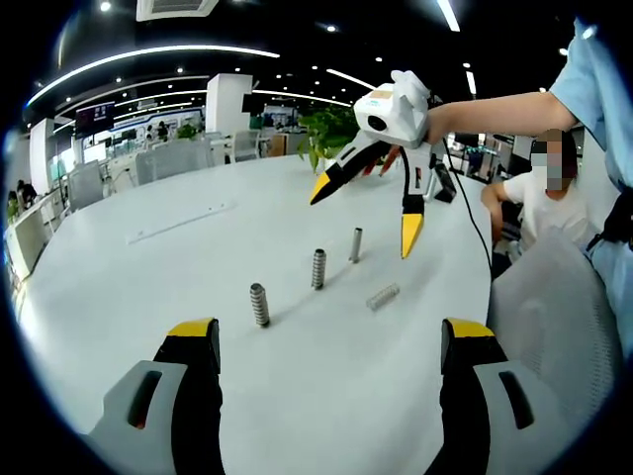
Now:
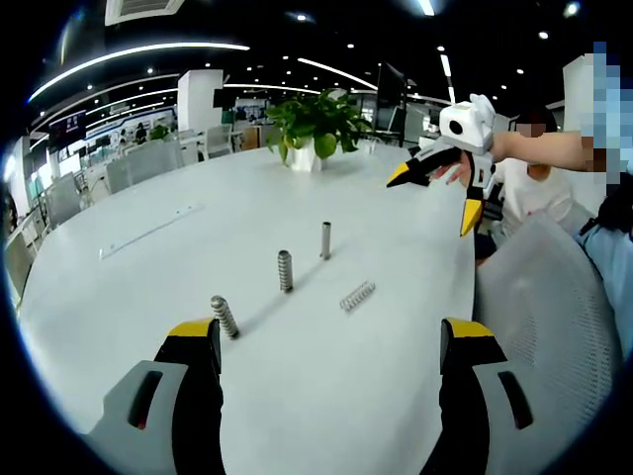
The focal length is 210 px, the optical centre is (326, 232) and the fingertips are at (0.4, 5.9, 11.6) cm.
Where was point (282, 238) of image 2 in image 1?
[313, 241]
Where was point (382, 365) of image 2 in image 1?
[401, 362]
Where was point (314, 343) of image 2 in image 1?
[340, 337]
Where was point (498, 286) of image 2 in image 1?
[511, 299]
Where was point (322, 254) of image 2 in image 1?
[352, 258]
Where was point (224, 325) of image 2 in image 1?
[257, 313]
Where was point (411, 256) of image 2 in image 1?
[434, 265]
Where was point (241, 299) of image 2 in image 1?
[275, 291]
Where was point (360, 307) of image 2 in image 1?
[385, 308]
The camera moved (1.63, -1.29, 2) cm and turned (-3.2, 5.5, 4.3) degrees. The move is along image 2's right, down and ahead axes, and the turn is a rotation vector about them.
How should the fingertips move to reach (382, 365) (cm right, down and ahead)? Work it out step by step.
In image 1: (401, 362)
Lens distortion: noticeable, but triangulation still works here
With the camera's turn undone = (401, 362) rotated by (3.2, -5.5, -4.3) degrees = (385, 338)
Shift in y = 338 - 365 = -27 px
Pixels from centre = 338 - 232 = 106 px
Depth = (focal length * move down - pixels from centre * move ahead) / shift = (210 * (-1.29) - 106 * 2) / (-27) = (-270.9 - 212) / (-27) = -482.9 / (-27) = 17.9 cm
Right of the camera: about 5.8 cm
Down from the camera: about 13.8 cm
Offset = (right, down, depth) - fingertips = (5.8, 13.8, 17.9) - (0.4, 5.9, 11.6) = (5.4, 7.9, 6.3) cm
Would the fingertips close on that exact spot? no
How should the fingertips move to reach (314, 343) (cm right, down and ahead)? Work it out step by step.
In image 1: (340, 337)
Lens distortion: too large to triangulate
Depth by eye: about 19.3 cm
Right of the camera: about -1.3 cm
Down from the camera: about 11.5 cm
Offset = (right, down, depth) - fingertips = (-1.3, 11.5, 19.3) - (0.4, 5.9, 11.6) = (-1.7, 5.6, 7.7) cm
Would the fingertips close on that exact spot? no
